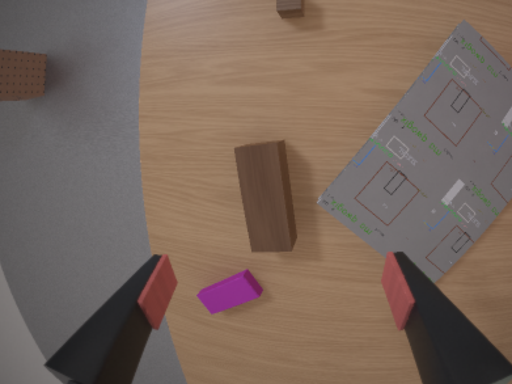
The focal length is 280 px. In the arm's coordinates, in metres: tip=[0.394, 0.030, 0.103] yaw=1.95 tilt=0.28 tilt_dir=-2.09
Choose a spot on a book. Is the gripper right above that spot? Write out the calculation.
Book: at (443, 157)
Going straight down, the gripper lands at: (313, 187)
Gap right in the image ≈ 0.116 m
Gap up in the image ≈ 0.029 m
Image right, in the arm's axes = (cos(yaw), sin(yaw)) = (cos(1.95), sin(1.95)) = (-0.370, 0.929)
Image up, in the arm's axes = (-sin(yaw), cos(yaw)) = (-0.929, -0.370)
Move = gap right * image right + gap up * image up = 0.116 * (-0.370, 0.929) + 0.029 * (-0.929, -0.370) = (-0.070, 0.097) m
New position = tip + move = (0.394, 0.030) + (-0.070, 0.097) = (0.324, 0.127) m
Length of the move = sqrt((-0.070)^2 + 0.097^2) = 0.120 m
Lined up (within 0.02 m)? 0.120 >= 0.02, so no
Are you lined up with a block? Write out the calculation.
Block: at (266, 195)
Going straight down, the gripper lands at: (313, 187)
Gap right in the image ≈ -0.035 m
Gap up in the image ≈ 0.000 m
Image right, in the arm's axes = (cos(yaw), sin(yaw)) = (cos(1.95), sin(1.95)) = (-0.370, 0.929)
Image up, in the arm's axes = (-sin(yaw), cos(yaw)) = (-0.929, -0.370)
Move = gap right * image right + gap up * image up = -0.035 * (-0.370, 0.929) + 0.000 * (-0.929, -0.370) = (0.013, -0.033) m
New position = tip + move = (0.394, 0.030) + (0.013, -0.033) = (0.407, -0.003) m
Length of the move = sqrt(0.013^2 + (-0.033)^2) = 0.035 m
Lined up (within 0.02 m)? 0.035 >= 0.02, so no
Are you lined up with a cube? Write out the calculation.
Cube: at (290, 3)
Going straight down, the gripper lands at: (313, 187)
Gap right in the image ≈ -0.012 m
Gap up in the image ≈ 0.163 m
Image right, in the arm's axes = (cos(yaw), sin(yaw)) = (cos(1.95), sin(1.95)) = (-0.370, 0.929)
Image up, in the arm's axes = (-sin(yaw), cos(yaw)) = (-0.929, -0.370)
Move = gap right * image right + gap up * image up = -0.012 * (-0.370, 0.929) + 0.163 * (-0.929, -0.370) = (-0.147, -0.071) m
New position = tip + move = (0.394, 0.030) + (-0.147, -0.071) = (0.247, -0.041) m
Length of the move = sqrt((-0.147)^2 + (-0.071)^2) = 0.163 m
Lined up (within 0.02 m)? 0.163 >= 0.02, so no
